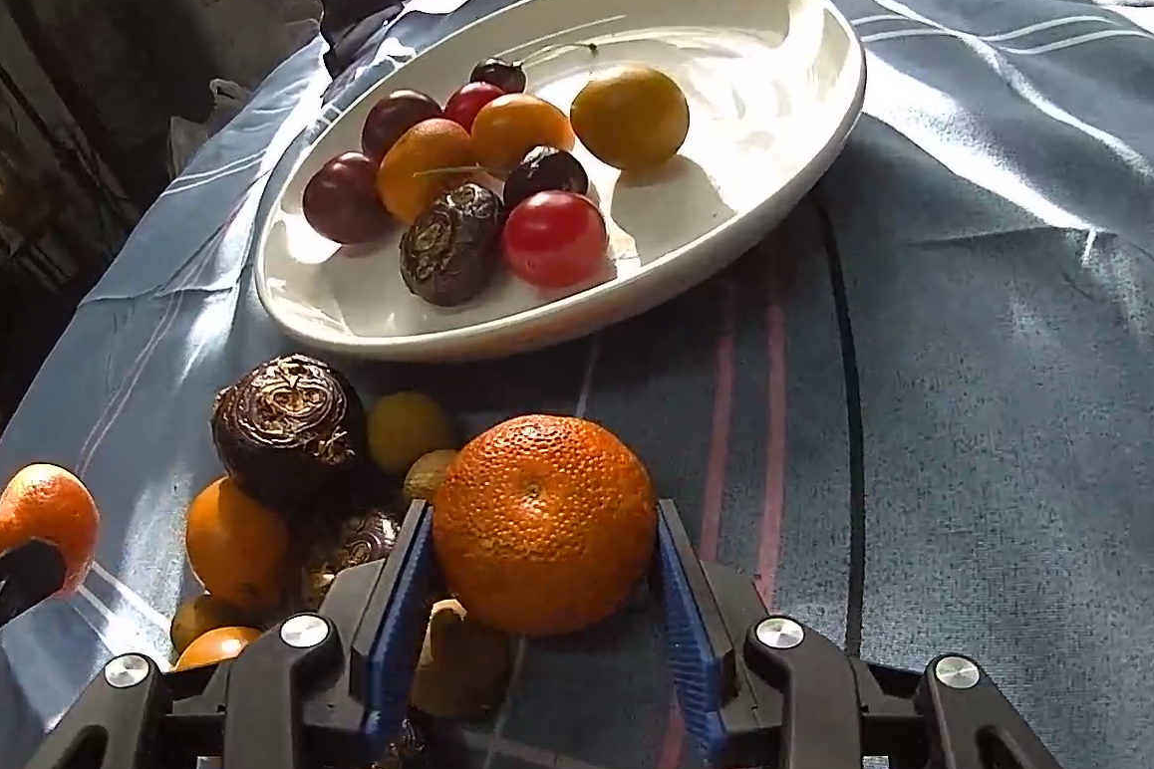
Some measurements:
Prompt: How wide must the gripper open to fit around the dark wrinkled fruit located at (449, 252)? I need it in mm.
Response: Just about 41 mm.

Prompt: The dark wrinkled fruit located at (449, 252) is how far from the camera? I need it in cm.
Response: Around 19.2 cm.

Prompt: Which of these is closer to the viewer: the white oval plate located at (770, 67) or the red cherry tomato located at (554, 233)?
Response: It's the red cherry tomato.

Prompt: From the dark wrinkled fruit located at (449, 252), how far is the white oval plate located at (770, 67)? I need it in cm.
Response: About 15.2 cm, straight-line.

